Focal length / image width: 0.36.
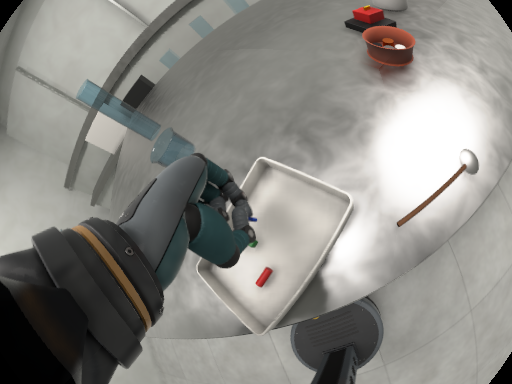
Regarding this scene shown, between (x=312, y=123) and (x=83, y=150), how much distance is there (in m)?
2.277

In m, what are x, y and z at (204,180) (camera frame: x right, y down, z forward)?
(-0.035, -0.008, 0.120)

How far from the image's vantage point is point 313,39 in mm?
301

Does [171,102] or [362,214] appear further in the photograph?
[171,102]

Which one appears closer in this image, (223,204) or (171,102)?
(223,204)

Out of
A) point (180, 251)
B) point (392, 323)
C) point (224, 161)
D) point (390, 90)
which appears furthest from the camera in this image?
point (392, 323)

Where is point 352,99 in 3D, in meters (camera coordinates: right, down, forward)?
(0.140, -0.134, 0.214)

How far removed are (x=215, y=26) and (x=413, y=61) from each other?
1.484 m

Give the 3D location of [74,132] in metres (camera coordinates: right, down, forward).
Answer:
(-2.237, -0.733, 1.350)

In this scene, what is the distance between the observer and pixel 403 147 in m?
0.161

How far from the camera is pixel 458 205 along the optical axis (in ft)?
0.352

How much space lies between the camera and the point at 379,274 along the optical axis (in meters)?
0.141

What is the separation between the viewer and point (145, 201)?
0.081 m

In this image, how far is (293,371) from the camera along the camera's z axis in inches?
28.70

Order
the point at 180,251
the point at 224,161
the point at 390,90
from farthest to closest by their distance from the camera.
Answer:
the point at 224,161
the point at 390,90
the point at 180,251

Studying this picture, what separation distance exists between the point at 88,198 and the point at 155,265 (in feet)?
9.527

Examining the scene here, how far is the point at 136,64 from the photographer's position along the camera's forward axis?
3.262ft

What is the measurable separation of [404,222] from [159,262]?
20.4 cm

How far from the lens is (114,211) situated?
1.962ft

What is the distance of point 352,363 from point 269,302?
64.8 cm

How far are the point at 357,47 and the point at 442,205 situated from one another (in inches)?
12.38

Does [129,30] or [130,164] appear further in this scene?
[129,30]

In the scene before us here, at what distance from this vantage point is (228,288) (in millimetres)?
221
